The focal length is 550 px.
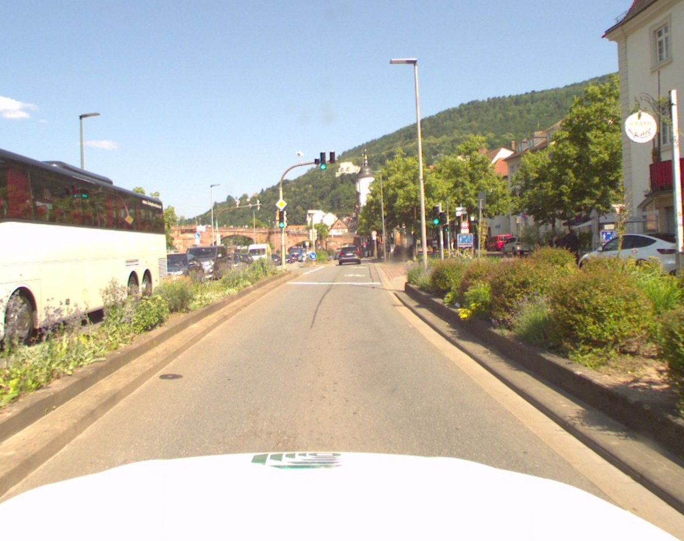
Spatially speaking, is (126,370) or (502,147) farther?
(502,147)

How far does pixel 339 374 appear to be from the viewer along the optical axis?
666cm

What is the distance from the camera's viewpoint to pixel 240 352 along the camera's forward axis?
311 inches

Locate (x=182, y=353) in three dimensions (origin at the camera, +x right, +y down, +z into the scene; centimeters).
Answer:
(-228, 116, 762)

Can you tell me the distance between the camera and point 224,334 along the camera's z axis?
369 inches

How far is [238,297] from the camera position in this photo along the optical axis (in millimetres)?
14281

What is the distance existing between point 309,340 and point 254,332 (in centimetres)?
124

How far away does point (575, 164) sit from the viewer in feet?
143

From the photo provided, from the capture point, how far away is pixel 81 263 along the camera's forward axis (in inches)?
441

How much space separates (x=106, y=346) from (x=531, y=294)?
211 inches

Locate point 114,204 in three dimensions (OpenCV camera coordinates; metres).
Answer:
(-5.98, -1.69, 13.67)

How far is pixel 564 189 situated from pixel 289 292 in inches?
1198

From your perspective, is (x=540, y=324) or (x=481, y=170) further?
(x=481, y=170)

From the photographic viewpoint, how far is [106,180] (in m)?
13.2

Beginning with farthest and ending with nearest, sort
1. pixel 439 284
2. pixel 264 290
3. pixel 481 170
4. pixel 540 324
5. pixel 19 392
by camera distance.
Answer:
1. pixel 481 170
2. pixel 264 290
3. pixel 439 284
4. pixel 540 324
5. pixel 19 392

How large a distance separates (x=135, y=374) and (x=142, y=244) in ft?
34.1

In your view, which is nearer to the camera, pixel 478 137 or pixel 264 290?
pixel 264 290

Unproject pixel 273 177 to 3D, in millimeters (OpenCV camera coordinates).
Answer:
(-3550, -4552, 26860)

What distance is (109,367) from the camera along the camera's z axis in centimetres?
582

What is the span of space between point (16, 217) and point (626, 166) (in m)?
25.4

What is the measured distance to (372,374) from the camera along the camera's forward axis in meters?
6.68

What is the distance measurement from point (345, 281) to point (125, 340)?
1553 centimetres

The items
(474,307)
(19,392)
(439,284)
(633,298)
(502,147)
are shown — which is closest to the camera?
(19,392)
